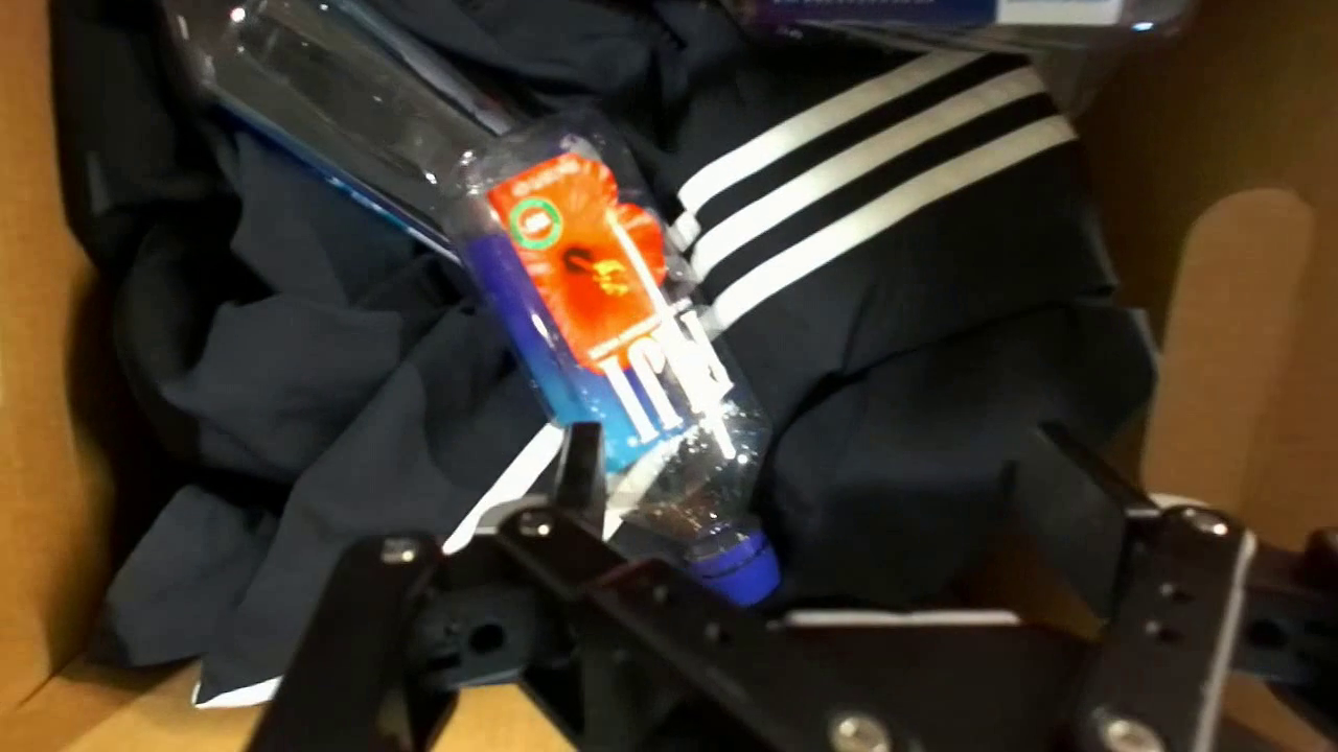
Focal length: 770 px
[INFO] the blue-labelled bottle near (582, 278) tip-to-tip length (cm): 18
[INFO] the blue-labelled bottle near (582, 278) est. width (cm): 6
